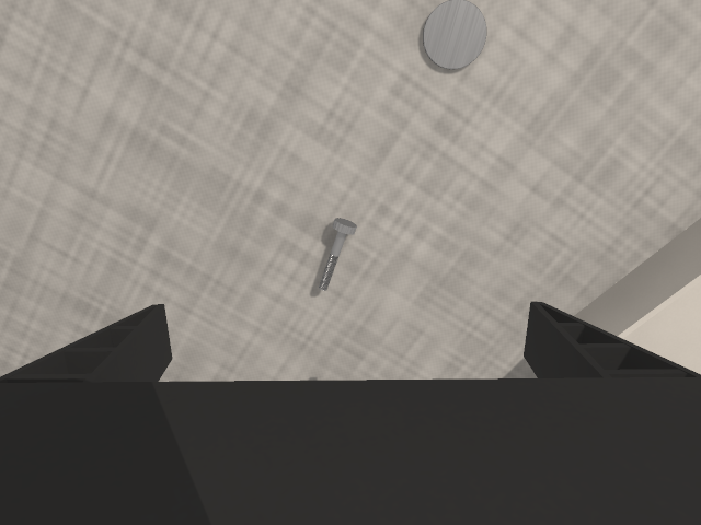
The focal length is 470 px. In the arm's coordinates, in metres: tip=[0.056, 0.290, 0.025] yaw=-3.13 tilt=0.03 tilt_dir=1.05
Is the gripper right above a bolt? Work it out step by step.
Bolt: pixel (336, 248)
Spot straight below the gripper: (350, 234)
Error right in the image: about -0.006 m
Error up in the image: about -0.004 m
Image right, in the arm's axes = (cos(yaw), sin(yaw)) = (cos(-3.13), sin(-3.13)) = (-1.000, -0.012)
Image up, in the arm's axes = (-sin(yaw), cos(yaw)) = (0.012, -1.000)
Move = error right * image right + error up * image up = -0.006 * (-1.000, -0.012) + (-0.004) * (0.012, -1.000) = (0.006, 0.004) m
Target = tip + move = (0.056, 0.290) + (0.006, 0.004) = (0.062, 0.294) m
Distance to move = sqrt(0.006^2 + 0.004^2) = 0.007 m
Lined up (within 0.02 m)? 0.007 < 0.02, so yes
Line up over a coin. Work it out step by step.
Coin: pixel (455, 34)
Spot straight below the gripper: (350, 234)
Error right in the image: about 0.038 m
Error up in the image: about 0.076 m
Image right, in the arm's axes = (cos(yaw), sin(yaw)) = (cos(-3.13), sin(-3.13)) = (-1.000, -0.012)
Image up, in the arm's axes = (-sin(yaw), cos(yaw)) = (0.012, -1.000)
Move = error right * image right + error up * image up = 0.038 * (-1.000, -0.012) + 0.076 * (0.012, -1.000) = (-0.037, -0.076) m
Target = tip + move = (0.056, 0.290) + (-0.037, -0.076) = (0.019, 0.214) m
Distance to move = sqrt((-0.037)^2 + (-0.076)^2) = 0.085 m
Lined up before moving (within 0.02 m)? 0.085 >= 0.02, so no
